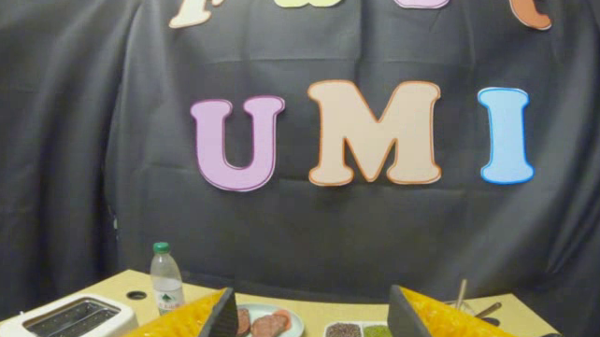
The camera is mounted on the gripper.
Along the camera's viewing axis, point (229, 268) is 856 mm out.
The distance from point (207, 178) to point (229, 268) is 312 mm.
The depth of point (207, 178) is 864 mm.
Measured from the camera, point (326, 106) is 793 mm away.
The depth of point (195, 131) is 877 mm.
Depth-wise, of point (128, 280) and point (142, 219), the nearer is point (128, 280).
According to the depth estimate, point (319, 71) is 802 mm from the camera.
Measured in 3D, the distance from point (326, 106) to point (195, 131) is 396 mm.
